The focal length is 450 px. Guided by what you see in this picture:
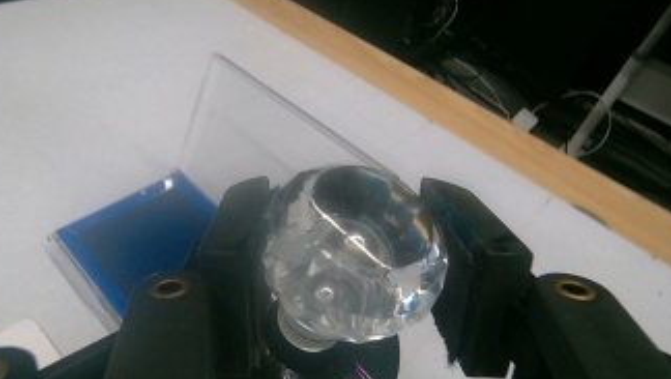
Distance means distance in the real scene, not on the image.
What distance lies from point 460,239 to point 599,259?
0.301 m

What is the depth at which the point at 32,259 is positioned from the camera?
248mm

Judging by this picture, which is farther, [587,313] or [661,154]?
[661,154]

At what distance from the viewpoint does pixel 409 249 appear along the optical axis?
3.07 inches

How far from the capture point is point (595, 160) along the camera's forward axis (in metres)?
1.656

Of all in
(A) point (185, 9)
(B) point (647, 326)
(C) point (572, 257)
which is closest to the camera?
(B) point (647, 326)

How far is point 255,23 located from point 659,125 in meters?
1.514

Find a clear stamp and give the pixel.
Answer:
[351,255]

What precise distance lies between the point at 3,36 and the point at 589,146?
5.617 ft

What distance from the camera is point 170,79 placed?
0.399 m

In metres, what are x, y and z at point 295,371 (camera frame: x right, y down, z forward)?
(-0.009, 0.038, 0.093)

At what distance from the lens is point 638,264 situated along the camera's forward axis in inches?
13.14

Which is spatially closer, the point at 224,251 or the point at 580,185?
the point at 224,251

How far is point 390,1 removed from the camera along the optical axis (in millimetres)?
1513

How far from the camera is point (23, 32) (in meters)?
0.413

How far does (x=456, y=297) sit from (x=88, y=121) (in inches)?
13.49

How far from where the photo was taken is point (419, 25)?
1.828 metres

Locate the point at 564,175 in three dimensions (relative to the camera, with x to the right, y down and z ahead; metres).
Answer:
(0.208, -0.013, 0.425)
